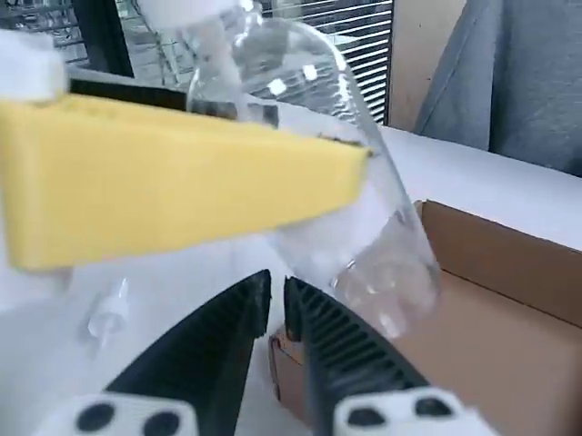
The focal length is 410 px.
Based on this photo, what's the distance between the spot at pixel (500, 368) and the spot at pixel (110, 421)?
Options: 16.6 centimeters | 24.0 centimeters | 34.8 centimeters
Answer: 24.0 centimeters
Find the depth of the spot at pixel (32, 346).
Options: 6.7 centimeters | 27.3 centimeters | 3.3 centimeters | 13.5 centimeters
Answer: 27.3 centimeters
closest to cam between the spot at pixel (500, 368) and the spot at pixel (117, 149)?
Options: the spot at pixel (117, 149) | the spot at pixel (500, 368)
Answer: the spot at pixel (117, 149)
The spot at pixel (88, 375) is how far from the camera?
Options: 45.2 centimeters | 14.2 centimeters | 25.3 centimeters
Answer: 25.3 centimeters
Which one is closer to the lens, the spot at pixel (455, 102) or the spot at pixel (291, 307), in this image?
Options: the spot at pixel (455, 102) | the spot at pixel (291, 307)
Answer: the spot at pixel (291, 307)
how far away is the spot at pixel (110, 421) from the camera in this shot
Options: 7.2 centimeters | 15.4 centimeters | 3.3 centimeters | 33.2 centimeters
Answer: 7.2 centimeters
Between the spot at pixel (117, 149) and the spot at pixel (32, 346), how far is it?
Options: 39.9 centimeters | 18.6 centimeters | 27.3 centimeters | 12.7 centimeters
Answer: 27.3 centimeters
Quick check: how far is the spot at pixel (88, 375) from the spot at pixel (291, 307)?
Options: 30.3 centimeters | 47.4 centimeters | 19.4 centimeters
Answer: 19.4 centimeters
